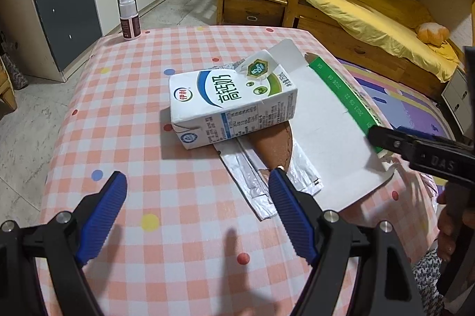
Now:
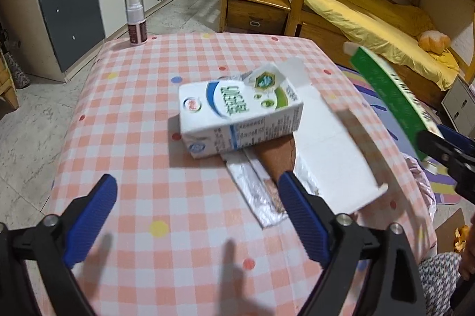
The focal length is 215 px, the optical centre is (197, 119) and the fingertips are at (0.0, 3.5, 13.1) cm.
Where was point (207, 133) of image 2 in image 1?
[198, 122]
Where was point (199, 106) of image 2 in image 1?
[190, 95]
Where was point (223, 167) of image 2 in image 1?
[217, 158]
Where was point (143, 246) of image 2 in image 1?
[133, 241]
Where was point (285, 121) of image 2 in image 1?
[279, 108]
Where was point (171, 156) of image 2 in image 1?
[163, 147]
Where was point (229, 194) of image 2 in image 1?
[222, 186]
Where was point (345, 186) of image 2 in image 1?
[346, 174]
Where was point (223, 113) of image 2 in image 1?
[215, 101]
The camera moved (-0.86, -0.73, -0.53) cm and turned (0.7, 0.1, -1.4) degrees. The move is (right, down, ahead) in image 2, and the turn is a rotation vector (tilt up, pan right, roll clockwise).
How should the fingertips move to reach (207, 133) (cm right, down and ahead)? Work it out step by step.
Same point in image 1: (198, 122)
Lens distortion: small
Without the rotation = (198, 122) rotated by (-0.7, -0.1, 1.4) degrees = (198, 125)
Parallax in x = 198 - 207 = -9 px, too small to triangulate
Estimated depth ~ 17.5 cm
Right of the camera = (x - centre x) * depth / focal length = (207 - 197) * 17.5 / 215 = 0.8 cm
Down from the camera = (y - centre y) * depth / focal length = (133 - 119) * 17.5 / 215 = 1.1 cm
From the fingertips = (right, down, depth) - fingertips = (0.8, 1.1, 17.5) - (0.0, 3.5, 13.1) = (0.8, -2.4, 4.4) cm
Between the fingers? no
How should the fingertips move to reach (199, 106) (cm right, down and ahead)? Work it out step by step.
Same point in image 1: (190, 95)
Lens distortion: small
Without the rotation = (190, 95) rotated by (-0.7, -0.1, 1.4) degrees = (190, 97)
Parallax in x = 190 - 199 = -9 px, too small to triangulate
Estimated depth ~ 19.0 cm
Right of the camera = (x - centre x) * depth / focal length = (199 - 197) * 19.0 / 215 = 0.2 cm
Down from the camera = (y - centre y) * depth / focal length = (106 - 119) * 19.0 / 215 = -1.1 cm
From the fingertips = (right, down, depth) - fingertips = (0.2, -1.1, 19.0) - (0.0, 3.5, 13.1) = (0.2, -4.6, 5.9) cm
Between the fingers? no
